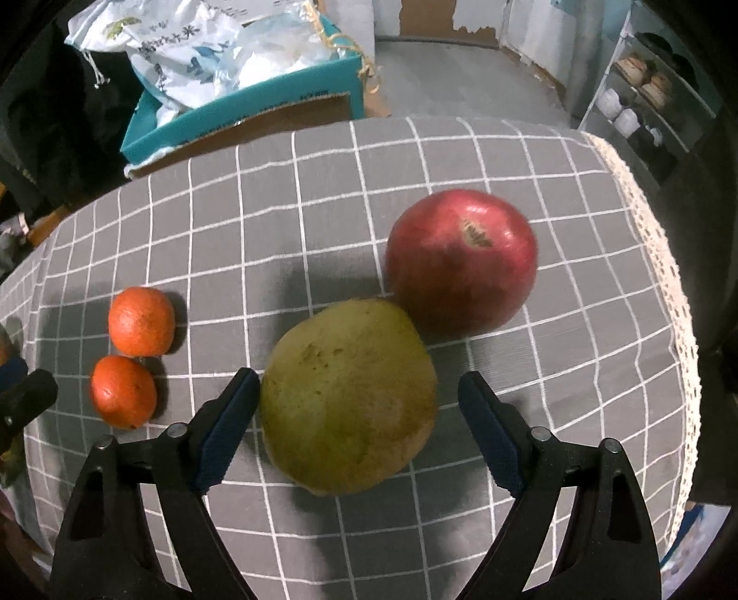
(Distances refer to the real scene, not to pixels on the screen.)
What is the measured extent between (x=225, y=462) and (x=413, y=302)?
0.09m

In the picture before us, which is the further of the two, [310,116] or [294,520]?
[310,116]

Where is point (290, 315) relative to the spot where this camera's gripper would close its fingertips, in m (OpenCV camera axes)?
(-0.038, -0.027, 0.026)

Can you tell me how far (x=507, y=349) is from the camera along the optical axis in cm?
14.0

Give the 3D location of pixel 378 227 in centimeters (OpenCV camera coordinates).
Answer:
(1.3, -4.2, 16.4)

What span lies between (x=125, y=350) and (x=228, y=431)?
0.317 feet

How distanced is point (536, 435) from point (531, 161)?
179 mm

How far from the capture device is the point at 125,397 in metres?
0.11

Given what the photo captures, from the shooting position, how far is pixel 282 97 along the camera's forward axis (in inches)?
11.15

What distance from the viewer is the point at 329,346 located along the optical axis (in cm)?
9.1

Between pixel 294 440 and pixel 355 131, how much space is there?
0.18 meters

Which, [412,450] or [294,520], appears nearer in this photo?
[412,450]

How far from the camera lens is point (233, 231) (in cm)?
16.7

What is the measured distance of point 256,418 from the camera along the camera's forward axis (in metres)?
0.14

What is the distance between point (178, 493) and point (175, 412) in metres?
0.12

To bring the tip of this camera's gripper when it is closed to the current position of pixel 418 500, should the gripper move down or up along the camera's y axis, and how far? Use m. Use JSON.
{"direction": "down", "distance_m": 0.067}

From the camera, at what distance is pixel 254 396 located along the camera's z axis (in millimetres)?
101

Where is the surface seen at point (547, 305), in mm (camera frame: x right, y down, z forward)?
(113, 4, 142)

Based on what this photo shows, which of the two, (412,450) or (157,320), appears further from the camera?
(157,320)

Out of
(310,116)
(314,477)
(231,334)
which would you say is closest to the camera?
(314,477)

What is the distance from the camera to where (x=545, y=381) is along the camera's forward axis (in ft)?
0.42

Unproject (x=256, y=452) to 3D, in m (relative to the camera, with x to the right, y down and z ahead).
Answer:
(-0.054, 0.083, 0.132)

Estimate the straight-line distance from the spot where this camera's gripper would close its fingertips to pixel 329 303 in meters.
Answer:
0.05

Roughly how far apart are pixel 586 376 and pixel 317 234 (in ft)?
0.60

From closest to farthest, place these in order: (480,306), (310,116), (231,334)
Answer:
(480,306) < (231,334) < (310,116)

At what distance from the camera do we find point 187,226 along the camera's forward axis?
0.555 ft

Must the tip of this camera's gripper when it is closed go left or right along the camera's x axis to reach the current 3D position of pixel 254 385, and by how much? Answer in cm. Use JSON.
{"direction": "left", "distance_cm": 4.1}
